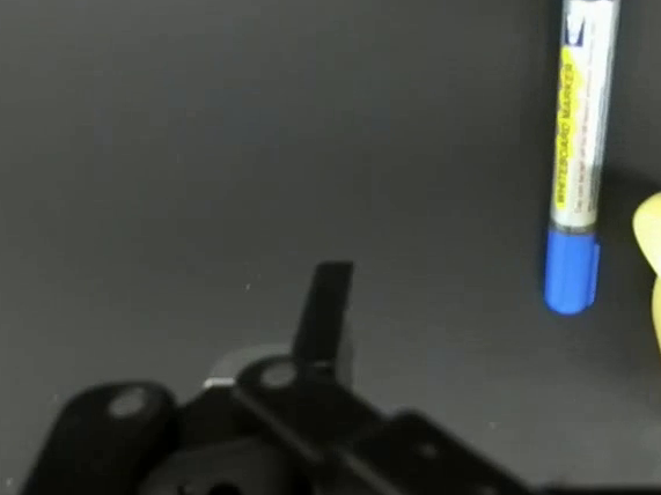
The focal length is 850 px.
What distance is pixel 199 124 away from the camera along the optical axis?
0.325 m

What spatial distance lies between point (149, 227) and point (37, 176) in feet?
0.153

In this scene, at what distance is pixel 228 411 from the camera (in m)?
0.118

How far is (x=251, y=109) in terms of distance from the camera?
318mm

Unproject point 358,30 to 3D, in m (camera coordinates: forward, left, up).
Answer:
(0.297, -0.010, 0.077)

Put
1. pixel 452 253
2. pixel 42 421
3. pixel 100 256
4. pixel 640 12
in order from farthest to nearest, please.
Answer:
pixel 42 421 → pixel 100 256 → pixel 452 253 → pixel 640 12

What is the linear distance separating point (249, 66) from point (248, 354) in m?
0.128

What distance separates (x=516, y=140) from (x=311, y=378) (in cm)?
21.1

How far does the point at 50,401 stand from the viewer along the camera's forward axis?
1.323 feet

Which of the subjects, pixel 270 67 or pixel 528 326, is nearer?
pixel 270 67

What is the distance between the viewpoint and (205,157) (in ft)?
1.086

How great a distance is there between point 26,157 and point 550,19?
20.6 cm

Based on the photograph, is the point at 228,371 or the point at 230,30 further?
the point at 228,371

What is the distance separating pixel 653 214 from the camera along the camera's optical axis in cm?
26.6

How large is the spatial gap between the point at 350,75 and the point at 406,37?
0.025 metres

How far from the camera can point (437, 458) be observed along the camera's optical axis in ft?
0.301

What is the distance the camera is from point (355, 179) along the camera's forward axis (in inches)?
12.82

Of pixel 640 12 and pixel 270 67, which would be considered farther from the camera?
pixel 270 67

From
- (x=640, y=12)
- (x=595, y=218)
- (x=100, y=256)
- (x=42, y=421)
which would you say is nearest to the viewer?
(x=640, y=12)

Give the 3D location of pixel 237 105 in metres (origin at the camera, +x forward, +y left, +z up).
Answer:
(0.319, 0.034, 0.053)

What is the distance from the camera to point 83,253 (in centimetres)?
36.2

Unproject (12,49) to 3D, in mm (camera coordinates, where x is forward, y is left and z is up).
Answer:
(322, 115, 73)

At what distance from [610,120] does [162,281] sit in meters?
0.191
